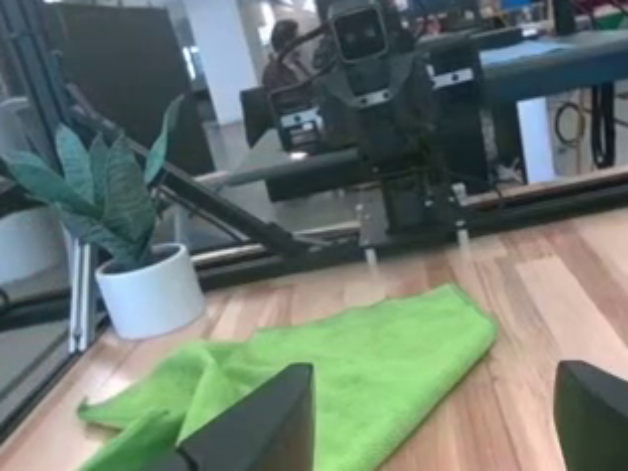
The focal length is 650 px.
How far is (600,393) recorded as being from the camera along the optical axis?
86 mm

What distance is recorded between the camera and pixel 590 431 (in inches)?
3.49

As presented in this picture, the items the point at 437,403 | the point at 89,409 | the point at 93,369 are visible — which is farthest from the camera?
the point at 93,369

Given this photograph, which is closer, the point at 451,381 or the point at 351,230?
the point at 451,381

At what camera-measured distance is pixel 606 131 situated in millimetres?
1378

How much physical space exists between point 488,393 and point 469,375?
0.03 metres

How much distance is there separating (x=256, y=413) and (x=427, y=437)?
1.122 ft

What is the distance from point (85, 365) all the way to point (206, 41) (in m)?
3.81

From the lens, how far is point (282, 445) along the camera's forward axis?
8.0 cm

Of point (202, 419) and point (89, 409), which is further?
point (89, 409)

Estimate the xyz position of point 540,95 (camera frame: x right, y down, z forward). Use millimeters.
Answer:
(378, -232, 1072)

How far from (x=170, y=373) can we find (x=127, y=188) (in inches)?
7.74

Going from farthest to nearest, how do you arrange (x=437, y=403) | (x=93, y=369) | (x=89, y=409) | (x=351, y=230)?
1. (x=351, y=230)
2. (x=93, y=369)
3. (x=89, y=409)
4. (x=437, y=403)

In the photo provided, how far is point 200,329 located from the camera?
0.68 meters

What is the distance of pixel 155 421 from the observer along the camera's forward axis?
0.44 meters

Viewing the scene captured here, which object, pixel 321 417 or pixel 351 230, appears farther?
pixel 351 230

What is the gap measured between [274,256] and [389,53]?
0.30 metres

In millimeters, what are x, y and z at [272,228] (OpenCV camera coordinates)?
(-46, -7, 779)

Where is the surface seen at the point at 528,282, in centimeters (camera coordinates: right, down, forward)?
(19.7, 4.3, 58.2)

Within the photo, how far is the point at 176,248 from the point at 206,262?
0.289 ft

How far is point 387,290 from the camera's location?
2.134 ft

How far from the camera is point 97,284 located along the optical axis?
2.454 feet

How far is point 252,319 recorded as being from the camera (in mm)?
669
